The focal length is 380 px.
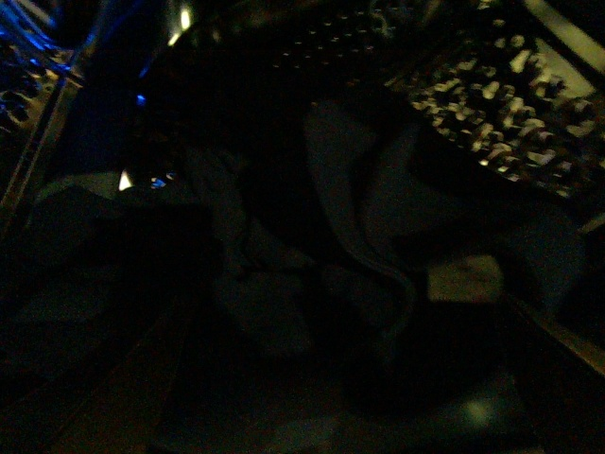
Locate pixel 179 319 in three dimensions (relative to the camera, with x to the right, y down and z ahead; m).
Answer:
(-0.030, 0.021, 0.093)

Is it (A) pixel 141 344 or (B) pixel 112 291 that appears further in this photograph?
(B) pixel 112 291

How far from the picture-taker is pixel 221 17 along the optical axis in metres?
0.375

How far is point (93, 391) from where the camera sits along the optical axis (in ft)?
0.209

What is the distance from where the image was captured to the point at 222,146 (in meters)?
0.278

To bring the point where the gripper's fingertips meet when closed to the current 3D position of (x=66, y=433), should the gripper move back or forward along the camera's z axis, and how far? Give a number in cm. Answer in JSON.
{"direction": "back", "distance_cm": 4.5}

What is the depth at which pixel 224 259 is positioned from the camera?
0.722ft

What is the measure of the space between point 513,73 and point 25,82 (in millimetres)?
461

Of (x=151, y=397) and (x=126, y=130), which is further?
(x=126, y=130)

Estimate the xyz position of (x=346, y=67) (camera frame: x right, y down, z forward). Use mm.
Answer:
(52, -192, 438)

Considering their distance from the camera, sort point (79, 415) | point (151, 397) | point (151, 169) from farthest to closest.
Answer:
point (151, 169) → point (151, 397) → point (79, 415)

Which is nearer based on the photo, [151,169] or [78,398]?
[78,398]

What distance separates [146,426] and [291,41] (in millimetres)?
423

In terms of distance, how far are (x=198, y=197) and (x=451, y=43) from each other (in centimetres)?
36.2

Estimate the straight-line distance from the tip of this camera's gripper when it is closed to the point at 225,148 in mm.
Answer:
203

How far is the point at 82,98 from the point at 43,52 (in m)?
0.052

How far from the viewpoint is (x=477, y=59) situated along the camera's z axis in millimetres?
410

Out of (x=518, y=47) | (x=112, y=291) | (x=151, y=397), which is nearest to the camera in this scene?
(x=151, y=397)

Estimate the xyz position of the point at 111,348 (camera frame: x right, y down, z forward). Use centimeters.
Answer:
(-3.7, 2.3, 7.3)

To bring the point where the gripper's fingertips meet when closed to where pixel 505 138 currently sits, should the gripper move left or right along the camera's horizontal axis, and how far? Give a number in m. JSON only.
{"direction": "right", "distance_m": 0.181}

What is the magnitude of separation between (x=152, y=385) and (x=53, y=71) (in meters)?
0.370

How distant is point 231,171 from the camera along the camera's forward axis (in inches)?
10.49

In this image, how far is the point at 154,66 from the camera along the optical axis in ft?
1.236

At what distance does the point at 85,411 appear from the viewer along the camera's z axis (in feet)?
0.199

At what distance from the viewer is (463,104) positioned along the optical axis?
0.396 m

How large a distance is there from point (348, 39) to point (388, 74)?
6.2cm

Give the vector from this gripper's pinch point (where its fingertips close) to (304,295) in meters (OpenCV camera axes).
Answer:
(-0.009, 0.015, 0.101)
